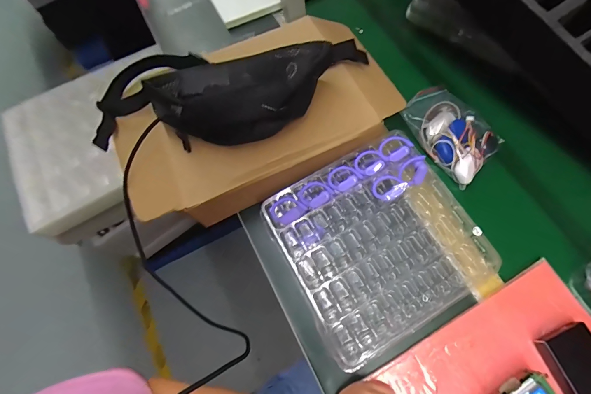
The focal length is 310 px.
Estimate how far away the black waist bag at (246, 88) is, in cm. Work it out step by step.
Endpoints: (107, 88), (368, 64)
True span ≈ 39.2 cm
Span in the image = sqrt((368 - 107)^2 + (88 - 64)^2) = 262 px
Distance = focal length * true span / span in the image = 310 * 39.2 / 262 = 46.4 cm
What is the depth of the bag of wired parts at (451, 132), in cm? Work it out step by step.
Endpoints: (413, 96), (483, 165)
True span ≈ 17.3 cm
Span in the image = sqrt((483 - 413)^2 + (165 - 96)^2) = 98 px
Distance = focal length * true span / span in the image = 310 * 17.3 / 98 = 54.7 cm
